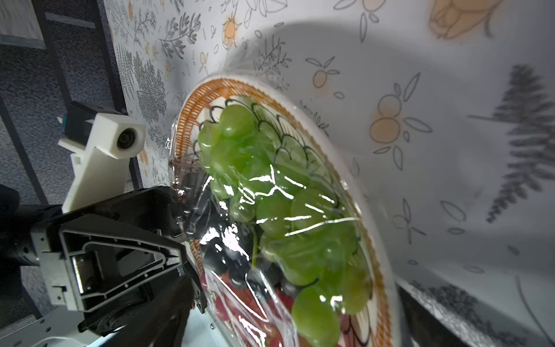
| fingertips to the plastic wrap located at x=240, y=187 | 52 millimetres |
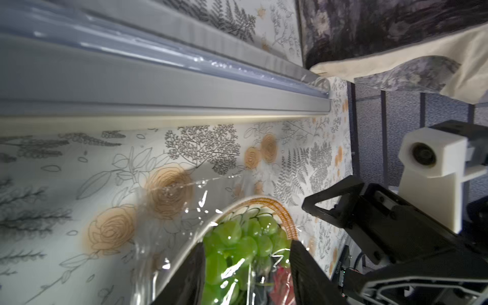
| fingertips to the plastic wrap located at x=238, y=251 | 56 millimetres |
